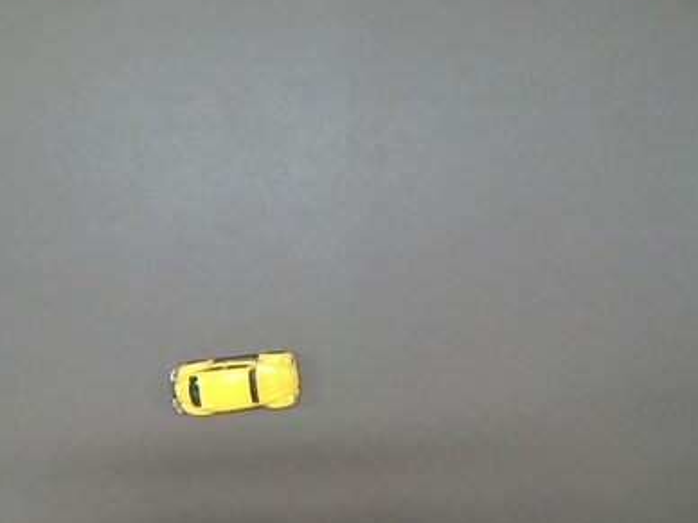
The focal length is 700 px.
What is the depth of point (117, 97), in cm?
58.1
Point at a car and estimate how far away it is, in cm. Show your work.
Location: (234, 385)
Edges: (174, 390), (299, 378)
Span in pixels = √((299 - 174)² + (390 - 378)²) = 126 px
True span ≈ 10.6 cm
Distance = focal length × true span / span in pixels = 700 × 10.6 / 126 = 58.9 cm
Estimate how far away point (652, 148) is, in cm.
58.2
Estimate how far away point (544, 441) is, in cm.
61.5
